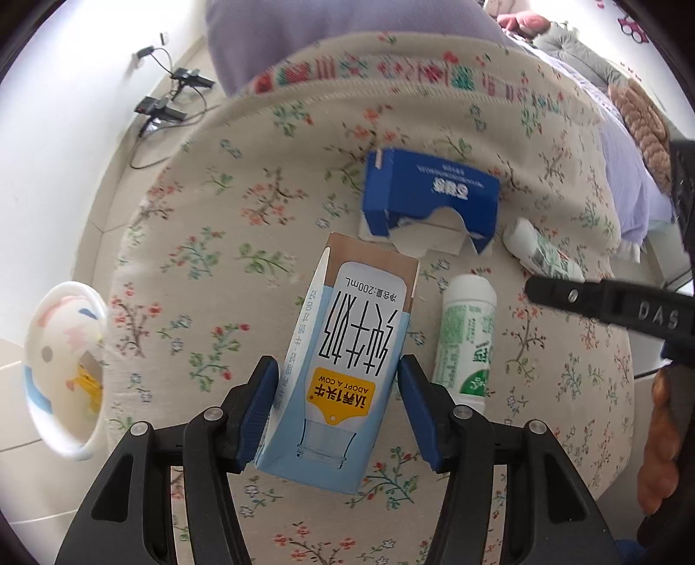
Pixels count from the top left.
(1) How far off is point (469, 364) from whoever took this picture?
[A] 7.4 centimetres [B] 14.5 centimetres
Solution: B
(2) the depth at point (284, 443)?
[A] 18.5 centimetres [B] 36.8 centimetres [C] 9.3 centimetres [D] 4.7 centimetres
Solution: C
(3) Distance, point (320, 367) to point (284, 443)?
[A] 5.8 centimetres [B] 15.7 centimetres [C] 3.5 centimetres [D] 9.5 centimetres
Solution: C
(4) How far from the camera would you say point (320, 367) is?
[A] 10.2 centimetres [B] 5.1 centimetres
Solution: A
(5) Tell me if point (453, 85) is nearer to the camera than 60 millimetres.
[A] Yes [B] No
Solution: B
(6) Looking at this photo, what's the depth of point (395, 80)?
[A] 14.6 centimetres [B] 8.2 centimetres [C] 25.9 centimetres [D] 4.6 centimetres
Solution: A
